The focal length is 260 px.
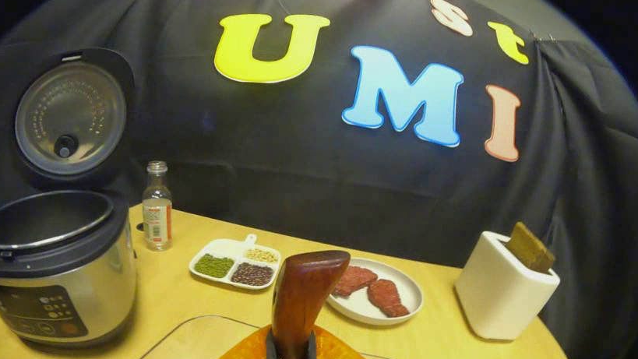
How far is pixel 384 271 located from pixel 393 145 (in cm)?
41.2

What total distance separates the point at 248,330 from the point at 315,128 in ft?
1.961

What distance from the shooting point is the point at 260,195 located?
0.727 meters

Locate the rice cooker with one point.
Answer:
(54, 272)

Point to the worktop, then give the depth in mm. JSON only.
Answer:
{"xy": [463, 350], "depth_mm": 269}

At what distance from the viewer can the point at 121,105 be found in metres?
0.256

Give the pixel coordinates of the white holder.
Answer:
[505,296]

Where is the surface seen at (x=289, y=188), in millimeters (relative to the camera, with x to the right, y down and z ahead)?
(-86, 30, 728)

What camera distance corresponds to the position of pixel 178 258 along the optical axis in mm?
426

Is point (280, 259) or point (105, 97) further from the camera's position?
point (280, 259)

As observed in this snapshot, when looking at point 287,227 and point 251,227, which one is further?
point 287,227

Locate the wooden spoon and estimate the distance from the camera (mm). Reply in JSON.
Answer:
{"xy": [303, 304], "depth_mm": 93}

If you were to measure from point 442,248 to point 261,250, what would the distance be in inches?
24.08

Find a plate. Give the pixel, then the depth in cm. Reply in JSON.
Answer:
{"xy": [408, 300], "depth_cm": 40.8}

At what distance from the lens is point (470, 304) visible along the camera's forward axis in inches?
14.67

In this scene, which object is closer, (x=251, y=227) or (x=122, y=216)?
(x=122, y=216)

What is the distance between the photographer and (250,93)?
27.06 inches

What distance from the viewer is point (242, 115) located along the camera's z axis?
69.7cm

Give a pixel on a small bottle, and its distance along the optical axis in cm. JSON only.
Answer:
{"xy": [157, 207], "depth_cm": 40.6}

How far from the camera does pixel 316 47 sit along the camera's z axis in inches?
26.67

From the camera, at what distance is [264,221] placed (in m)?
0.736

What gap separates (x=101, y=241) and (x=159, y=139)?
25.36 inches

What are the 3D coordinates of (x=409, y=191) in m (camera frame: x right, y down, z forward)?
(0.278, 0.035, 0.734)
